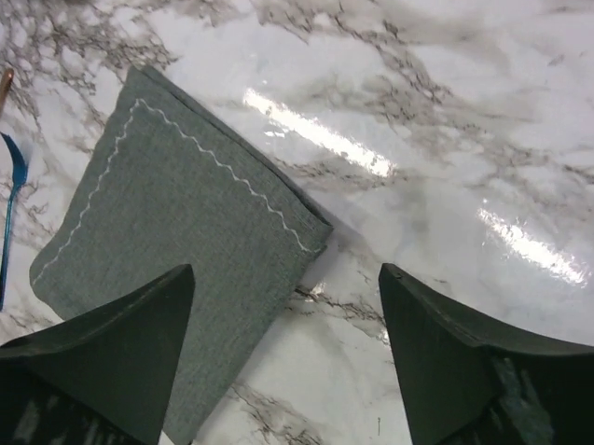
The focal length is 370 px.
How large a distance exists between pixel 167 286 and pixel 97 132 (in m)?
0.312

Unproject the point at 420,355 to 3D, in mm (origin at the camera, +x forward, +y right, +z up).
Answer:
(98, 33, -36)

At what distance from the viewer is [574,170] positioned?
0.703 ft

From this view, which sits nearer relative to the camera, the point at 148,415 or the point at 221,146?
the point at 148,415

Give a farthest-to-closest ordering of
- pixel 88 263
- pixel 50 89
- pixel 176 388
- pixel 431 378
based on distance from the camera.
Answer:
pixel 50 89 > pixel 88 263 > pixel 176 388 > pixel 431 378

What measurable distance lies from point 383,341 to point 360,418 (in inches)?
2.47

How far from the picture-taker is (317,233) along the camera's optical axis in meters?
0.244

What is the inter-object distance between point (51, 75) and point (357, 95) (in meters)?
0.336

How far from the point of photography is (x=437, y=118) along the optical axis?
0.796ft

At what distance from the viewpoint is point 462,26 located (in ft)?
0.772

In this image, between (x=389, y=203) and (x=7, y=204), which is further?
(x=7, y=204)

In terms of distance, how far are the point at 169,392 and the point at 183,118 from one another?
250mm

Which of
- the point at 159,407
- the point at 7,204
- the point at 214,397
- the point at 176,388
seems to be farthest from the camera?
the point at 7,204

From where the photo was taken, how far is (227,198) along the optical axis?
30.5 centimetres

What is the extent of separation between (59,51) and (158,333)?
0.402 m

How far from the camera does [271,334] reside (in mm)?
296

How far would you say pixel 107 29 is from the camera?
0.355 m

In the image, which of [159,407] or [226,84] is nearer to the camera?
[159,407]

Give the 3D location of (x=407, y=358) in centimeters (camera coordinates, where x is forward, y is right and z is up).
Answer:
(11.2, 3.4, -4.2)

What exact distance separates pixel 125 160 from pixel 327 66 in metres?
0.207

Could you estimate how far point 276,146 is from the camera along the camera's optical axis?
0.289 metres

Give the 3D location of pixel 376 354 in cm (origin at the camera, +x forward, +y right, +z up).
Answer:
(26.4, 5.7, -9.6)

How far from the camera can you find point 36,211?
40.5cm
